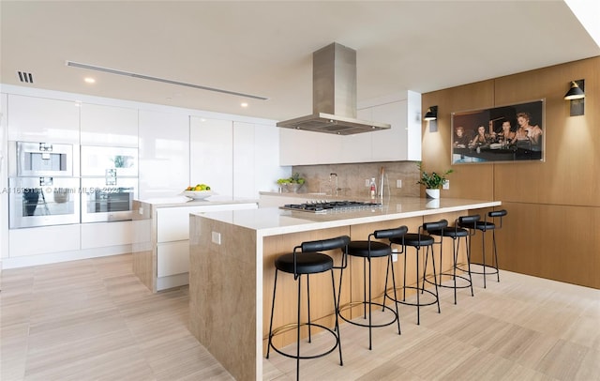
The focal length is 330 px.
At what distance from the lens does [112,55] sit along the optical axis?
3.08 metres

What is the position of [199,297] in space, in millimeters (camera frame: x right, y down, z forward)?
(-708, 755, 2297)

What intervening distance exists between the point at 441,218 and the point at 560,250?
1166mm

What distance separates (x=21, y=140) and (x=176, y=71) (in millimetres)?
2343

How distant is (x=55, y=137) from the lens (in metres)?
4.32

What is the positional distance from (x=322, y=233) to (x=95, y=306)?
2162 millimetres

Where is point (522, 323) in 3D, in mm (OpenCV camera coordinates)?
(1730, 1031, 2539)

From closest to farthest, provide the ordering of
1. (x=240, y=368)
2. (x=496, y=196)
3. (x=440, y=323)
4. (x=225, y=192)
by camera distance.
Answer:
(x=240, y=368) < (x=440, y=323) < (x=496, y=196) < (x=225, y=192)

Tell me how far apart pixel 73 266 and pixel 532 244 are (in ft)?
17.8

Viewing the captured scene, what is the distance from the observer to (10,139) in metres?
4.05

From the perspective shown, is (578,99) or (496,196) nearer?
(578,99)

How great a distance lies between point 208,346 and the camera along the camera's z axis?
217 centimetres

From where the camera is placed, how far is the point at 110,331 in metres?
2.43

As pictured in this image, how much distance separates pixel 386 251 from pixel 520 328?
1.22m

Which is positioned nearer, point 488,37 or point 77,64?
point 488,37

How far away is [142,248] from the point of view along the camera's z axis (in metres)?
3.50

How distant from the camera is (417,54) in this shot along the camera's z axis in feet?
10.1

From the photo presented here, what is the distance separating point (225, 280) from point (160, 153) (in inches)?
148

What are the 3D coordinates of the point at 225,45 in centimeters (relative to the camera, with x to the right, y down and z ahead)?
(-65, -126, 285)

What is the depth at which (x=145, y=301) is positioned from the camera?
300 cm

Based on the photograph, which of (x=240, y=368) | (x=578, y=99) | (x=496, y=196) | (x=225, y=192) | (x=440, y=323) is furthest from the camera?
(x=225, y=192)

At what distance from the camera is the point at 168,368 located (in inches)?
77.5

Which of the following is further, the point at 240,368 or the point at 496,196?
the point at 496,196
